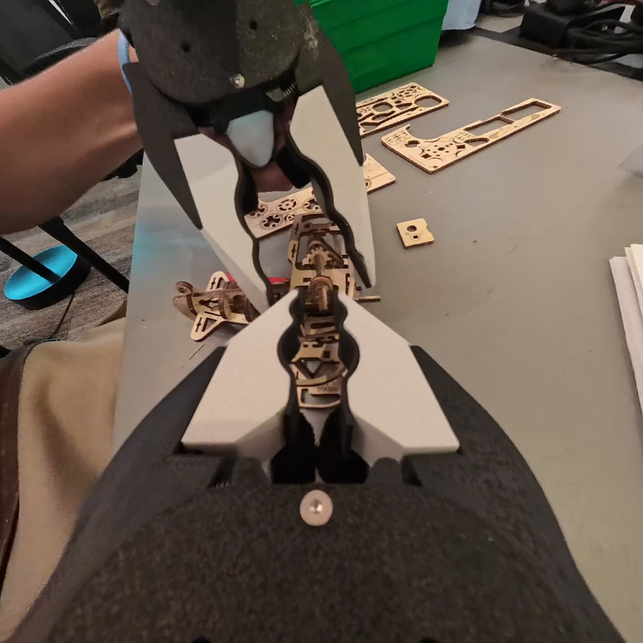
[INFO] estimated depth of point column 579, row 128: 26.9 centimetres
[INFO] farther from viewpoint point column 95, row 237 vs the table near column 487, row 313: point column 95, row 237
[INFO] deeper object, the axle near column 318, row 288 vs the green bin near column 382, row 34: the green bin
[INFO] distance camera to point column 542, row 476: 13.2 centimetres
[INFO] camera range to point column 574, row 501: 12.4 centimetres
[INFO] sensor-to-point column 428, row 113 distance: 33.8 centimetres
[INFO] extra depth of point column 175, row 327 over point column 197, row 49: 10.9 centimetres
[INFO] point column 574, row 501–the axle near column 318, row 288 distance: 15.8 centimetres
